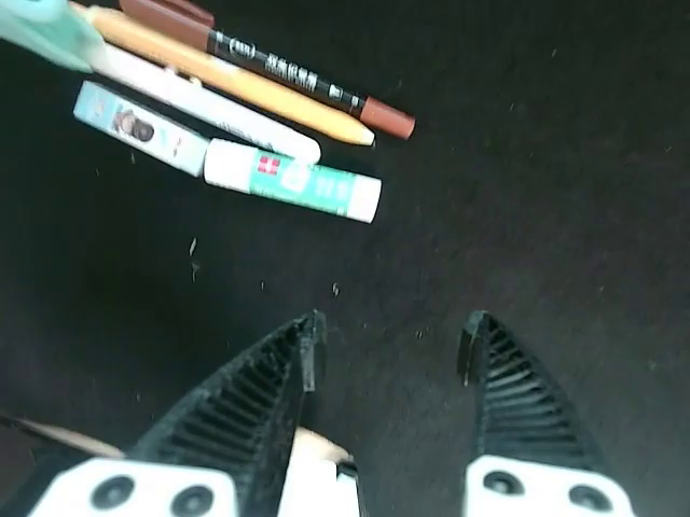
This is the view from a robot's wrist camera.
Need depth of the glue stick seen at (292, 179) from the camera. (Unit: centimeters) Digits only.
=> 22.6
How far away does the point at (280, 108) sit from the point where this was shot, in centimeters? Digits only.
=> 22.9
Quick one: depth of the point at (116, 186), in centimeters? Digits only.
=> 24.0
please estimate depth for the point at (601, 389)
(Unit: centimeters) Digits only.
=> 27.7
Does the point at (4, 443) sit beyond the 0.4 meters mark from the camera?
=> nope
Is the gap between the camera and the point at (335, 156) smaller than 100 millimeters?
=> nope
